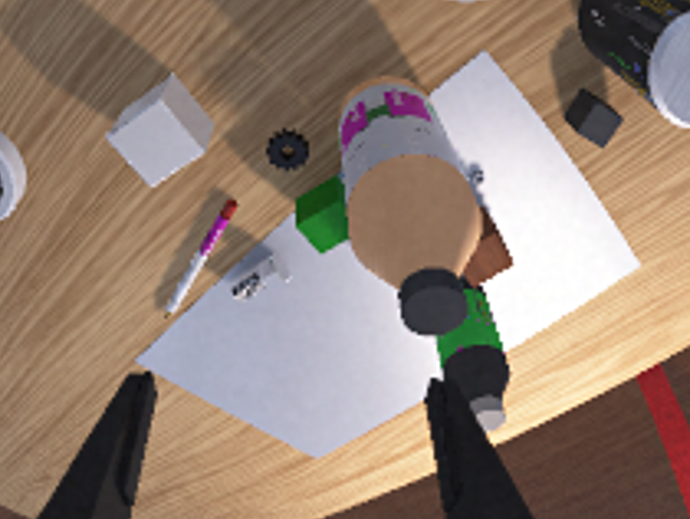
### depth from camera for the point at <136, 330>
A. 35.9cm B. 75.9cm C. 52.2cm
C

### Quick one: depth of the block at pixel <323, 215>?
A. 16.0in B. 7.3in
A

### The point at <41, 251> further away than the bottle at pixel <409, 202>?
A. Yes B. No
A

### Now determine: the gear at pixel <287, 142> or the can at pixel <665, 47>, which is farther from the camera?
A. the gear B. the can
A

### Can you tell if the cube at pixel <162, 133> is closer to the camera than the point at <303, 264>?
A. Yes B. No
A

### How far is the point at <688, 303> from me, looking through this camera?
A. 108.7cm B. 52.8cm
B

